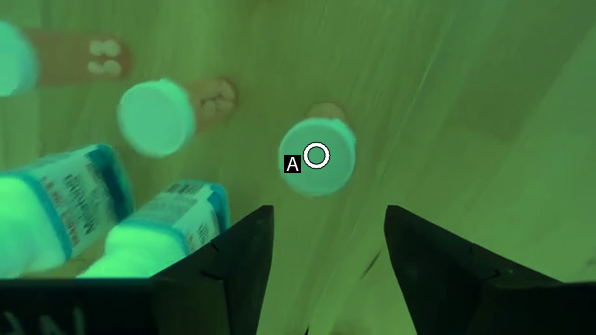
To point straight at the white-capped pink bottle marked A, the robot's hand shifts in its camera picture up.
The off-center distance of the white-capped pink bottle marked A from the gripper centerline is 0.4 centimetres left.
